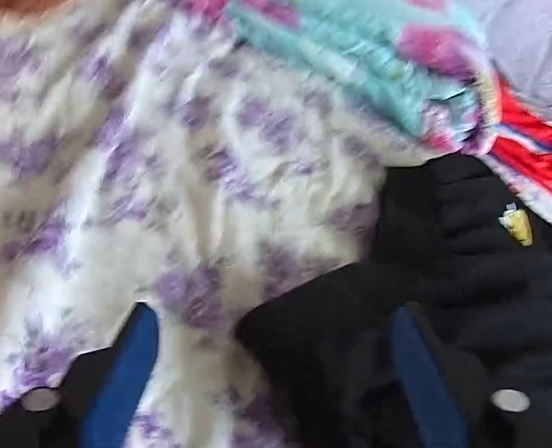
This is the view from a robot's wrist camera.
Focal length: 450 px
Q1. Check which of the surface at (161, 198) and the surface at (178, 341) is farther from the camera.
A1. the surface at (161, 198)

Q2. How far from the surface at (164, 96) is the surface at (161, 198)?
A2. about 11.5 centimeters

Q3. Need depth of the surface at (139, 435) from the camera.
A3. about 15.8 centimeters

Q4. What is the depth value of the surface at (238, 130)?
A4. about 34.1 centimeters

Q5. From where this photo was taken, how far away is the surface at (489, 400)?
A5. about 7.4 centimeters

Q6. How much distance separates the camera from the surface at (6, 11)?
A6. about 30.9 centimeters

Q7. Give the 3D distance separating the surface at (178, 341) and the surface at (238, 130).
A7. about 19.1 centimeters

